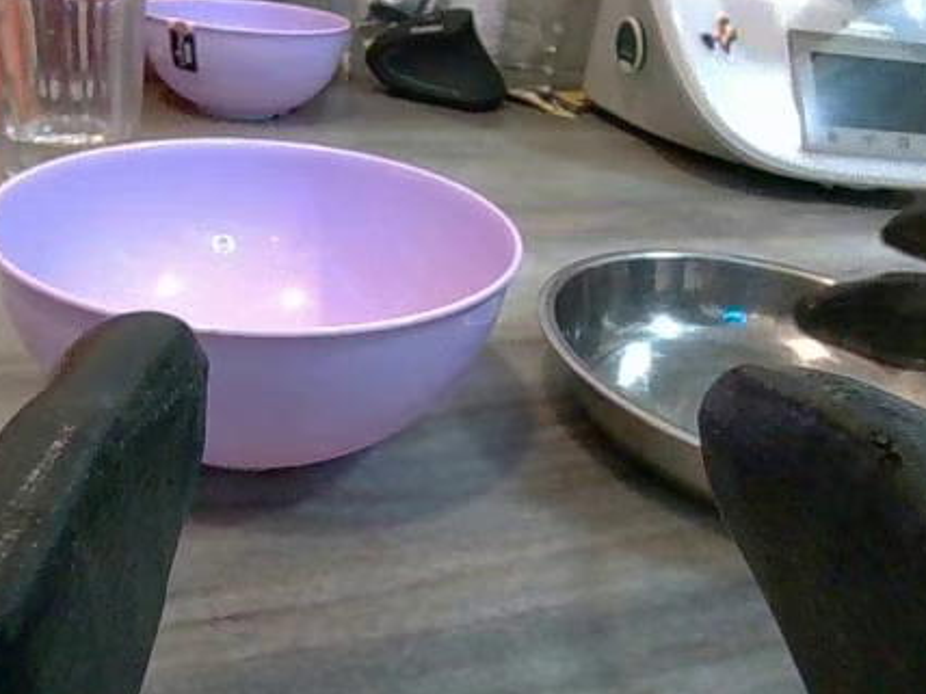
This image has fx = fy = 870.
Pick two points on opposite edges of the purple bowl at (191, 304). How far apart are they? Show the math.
True span: about 11.5 cm
Opposite edges: (7, 304), (500, 304)
Span in pixels = 500 - 7 = 493 px
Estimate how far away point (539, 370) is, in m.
0.299
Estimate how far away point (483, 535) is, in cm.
22.3
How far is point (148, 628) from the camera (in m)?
0.084
